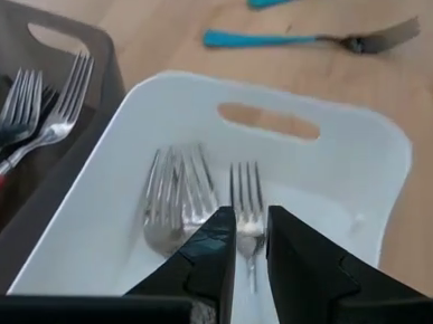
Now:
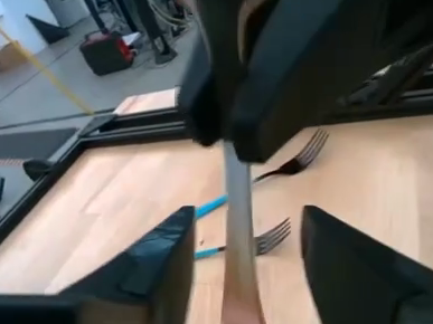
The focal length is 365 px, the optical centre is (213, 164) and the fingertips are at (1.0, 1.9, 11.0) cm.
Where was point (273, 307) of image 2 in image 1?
[382, 108]
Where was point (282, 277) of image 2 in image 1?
[391, 81]
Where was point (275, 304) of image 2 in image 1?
[387, 106]
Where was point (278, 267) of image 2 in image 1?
[387, 71]
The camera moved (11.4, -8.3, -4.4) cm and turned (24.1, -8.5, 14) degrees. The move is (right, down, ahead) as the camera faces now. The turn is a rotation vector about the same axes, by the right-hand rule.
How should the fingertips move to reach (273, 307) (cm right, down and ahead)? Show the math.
In image 1: (382, 108)
Lens distortion: small
Corrected for the turn = (382, 108) rotated by (-24.1, 8.5, -14) degrees = (452, 214)
Parallax in x = 452 - 273 = 179 px
Pixels from centre = 452 - 213 = 239 px
Depth = (focal length * move right - pixels from centre * move ahead) / parallax = (365 * 11.4 - 239 * (-4.4)) / 179 = (4161 - (-1051.6)) / 179 = 5212.6 / 179 = 29.1 cm
Right of the camera: about 4.9 cm
Down from the camera: about 11.5 cm
From the fingertips = (right, down, depth) - fingertips = (4.9, 11.5, 29.1) - (1.0, 1.9, 11.0) = (3.9, 9.6, 18.1) cm
Would the fingertips close on that exact spot? no
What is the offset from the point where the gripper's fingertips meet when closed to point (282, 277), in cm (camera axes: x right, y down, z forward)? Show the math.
In image 1: (391, 81)
Lens distortion: small
Corrected for the turn = (391, 81) rotated by (-24.1, 8.5, -14) degrees = (448, 185)
Parallax in x = 448 - 282 = 166 px
Pixels from centre = 448 - 213 = 235 px
Depth = (focal length * move right - pixels from centre * move ahead) / parallax = (365 * 11.4 - 235 * (-4.4)) / 166 = (4161 - (-1034)) / 166 = 5195 / 166 = 31.3 cm
Right of the camera = (x - centre x) * depth / focal length = (282 - 213) * 31.3 / 365 = 5.9 cm
Down from the camera = (y - centre y) * depth / focal length = (277 - 164) * 31.3 / 365 = 9.7 cm
From the fingertips = (right, down, depth) - fingertips = (5.9, 9.7, 31.3) - (1.0, 1.9, 11.0) = (4.9, 7.8, 20.3) cm
Would the fingertips close on that exact spot? no
